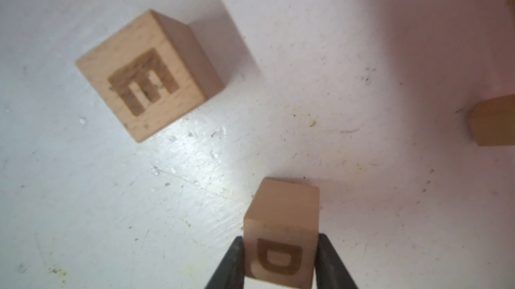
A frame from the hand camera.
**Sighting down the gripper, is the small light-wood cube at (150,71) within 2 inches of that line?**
no

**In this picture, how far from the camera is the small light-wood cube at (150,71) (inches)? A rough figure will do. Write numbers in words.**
three inches

